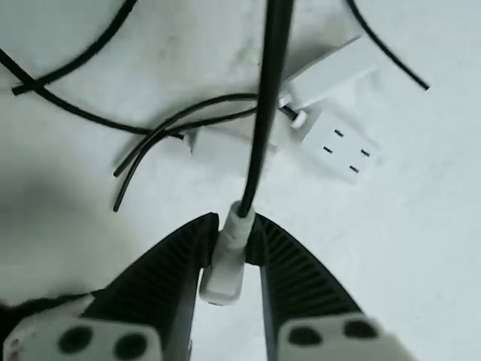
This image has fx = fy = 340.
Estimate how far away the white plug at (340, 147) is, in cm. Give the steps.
Physical size ≈ 3.0 cm
Edge pixels: (326, 168), (354, 128)
Apparent size = √((354 − 326)² + (168 − 128)²) = 49 px
Distance from the camera = focal length × physical size ÷ apparent size = 340 × 3.0 ÷ 49 = 20.8 cm
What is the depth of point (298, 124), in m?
0.213
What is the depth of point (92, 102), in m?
0.200
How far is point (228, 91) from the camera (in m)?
0.211
